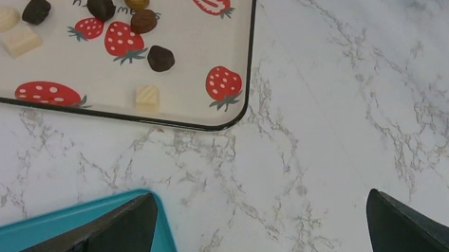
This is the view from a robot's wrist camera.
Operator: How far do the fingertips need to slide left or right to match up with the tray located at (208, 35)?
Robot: left: 70mm
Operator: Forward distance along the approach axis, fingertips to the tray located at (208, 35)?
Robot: 351mm
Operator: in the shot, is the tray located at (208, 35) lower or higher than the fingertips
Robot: higher
